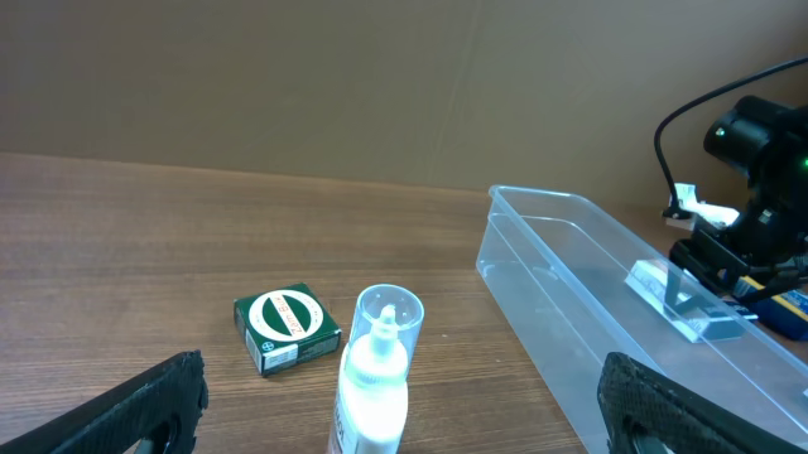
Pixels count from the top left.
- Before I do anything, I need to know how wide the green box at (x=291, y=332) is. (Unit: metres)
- Roughly 0.064m.
